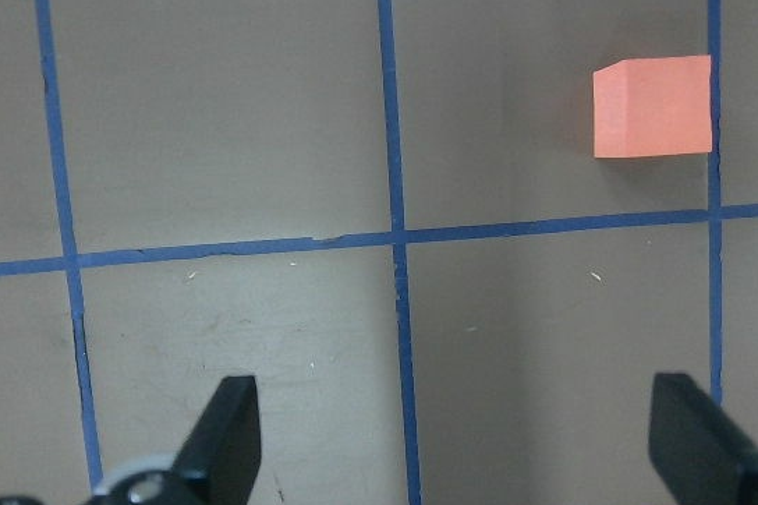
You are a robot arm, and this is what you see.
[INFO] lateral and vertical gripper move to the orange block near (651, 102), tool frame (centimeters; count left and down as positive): [-14.0, -6.4]
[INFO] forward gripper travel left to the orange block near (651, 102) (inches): 11.2
